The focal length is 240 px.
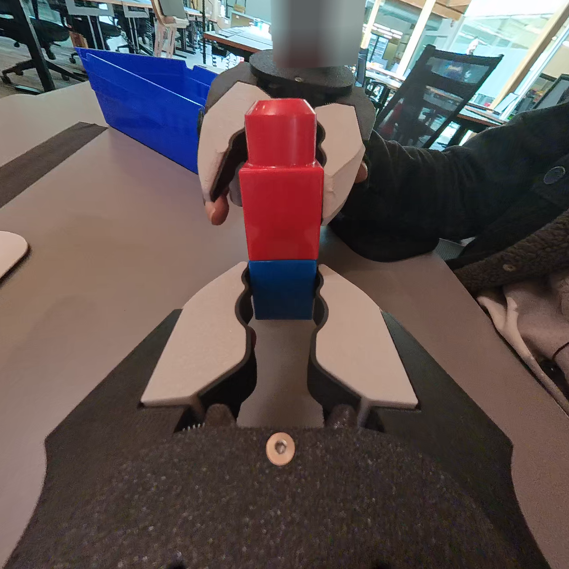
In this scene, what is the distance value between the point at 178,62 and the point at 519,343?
74.9cm

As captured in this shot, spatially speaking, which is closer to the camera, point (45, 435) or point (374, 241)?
point (45, 435)

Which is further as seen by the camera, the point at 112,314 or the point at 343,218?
the point at 343,218

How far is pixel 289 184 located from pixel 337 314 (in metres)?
0.052

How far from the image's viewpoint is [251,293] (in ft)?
0.394

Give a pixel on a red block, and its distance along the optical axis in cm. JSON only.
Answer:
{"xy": [281, 212], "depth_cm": 9.4}

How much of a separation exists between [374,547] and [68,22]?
4667 millimetres

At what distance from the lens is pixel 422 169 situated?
305 mm

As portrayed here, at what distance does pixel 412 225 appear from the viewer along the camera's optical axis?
340 mm

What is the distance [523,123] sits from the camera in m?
0.284

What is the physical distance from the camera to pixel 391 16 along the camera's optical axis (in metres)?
4.840

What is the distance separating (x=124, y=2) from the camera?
257.6cm

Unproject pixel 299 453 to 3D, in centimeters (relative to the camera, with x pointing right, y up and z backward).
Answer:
(0.3, -3.4, -4.9)

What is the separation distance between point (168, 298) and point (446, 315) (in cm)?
31.0

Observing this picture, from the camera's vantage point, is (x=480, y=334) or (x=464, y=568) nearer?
(x=464, y=568)

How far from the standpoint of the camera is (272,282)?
0.379 feet

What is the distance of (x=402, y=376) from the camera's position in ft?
0.226

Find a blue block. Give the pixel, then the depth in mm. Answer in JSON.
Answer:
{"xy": [281, 289], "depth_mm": 118}

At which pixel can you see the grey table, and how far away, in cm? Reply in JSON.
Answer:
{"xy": [108, 246], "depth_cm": 24.6}

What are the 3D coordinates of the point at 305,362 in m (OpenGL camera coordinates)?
(0.018, -0.067, -0.206)
